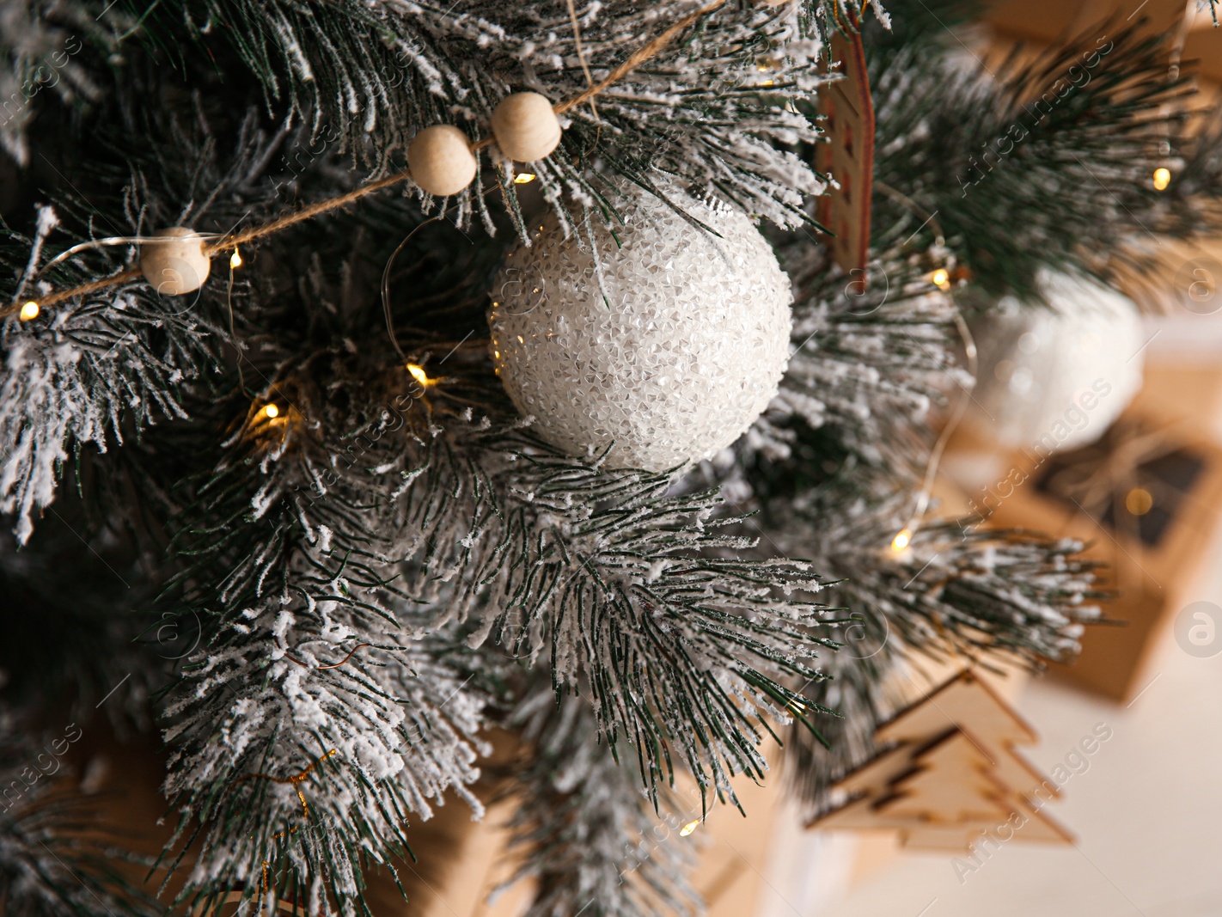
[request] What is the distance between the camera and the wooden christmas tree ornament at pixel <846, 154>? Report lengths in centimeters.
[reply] 30.3 cm from the camera.
